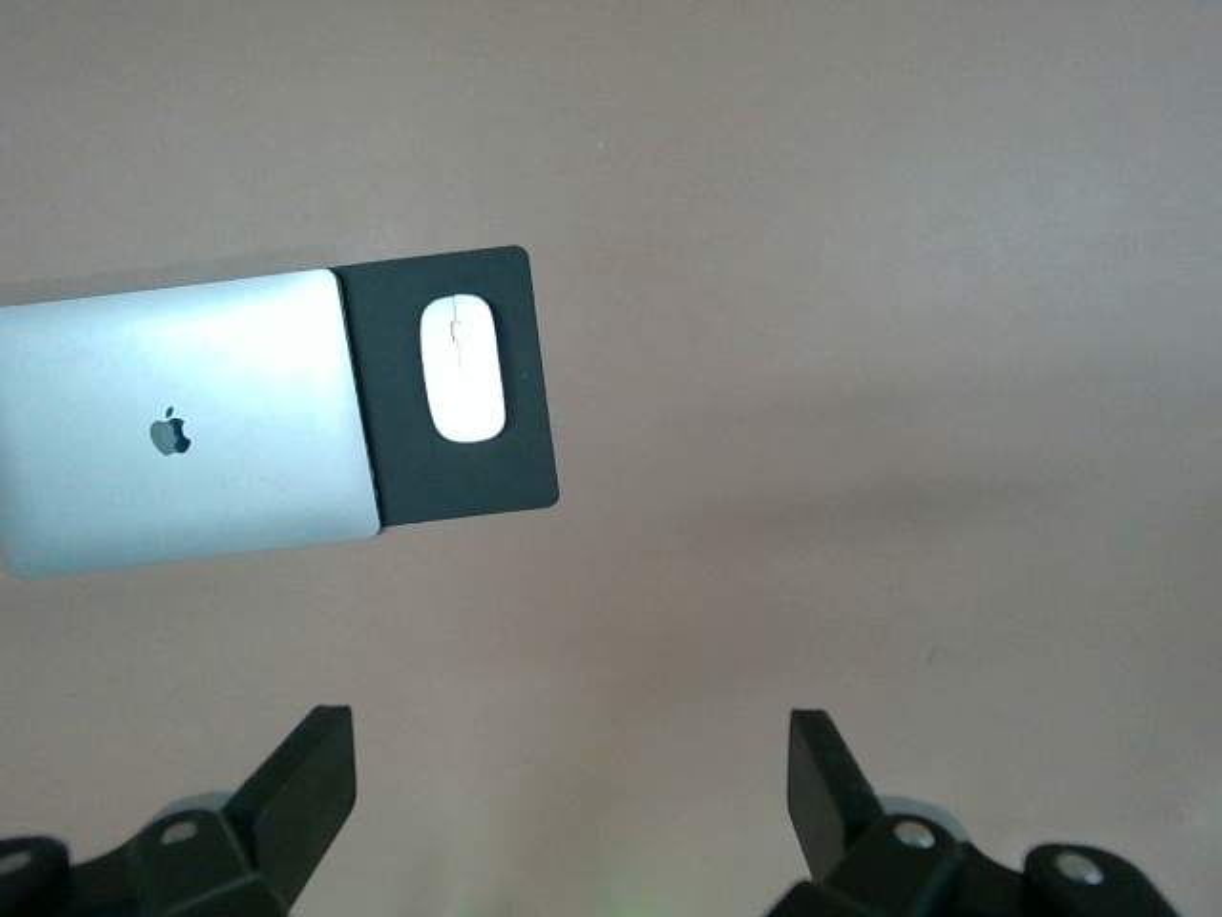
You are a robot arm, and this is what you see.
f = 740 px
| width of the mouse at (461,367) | 5.9 centimeters |
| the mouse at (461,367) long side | 11.3 centimeters |
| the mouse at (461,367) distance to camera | 58.2 centimeters |
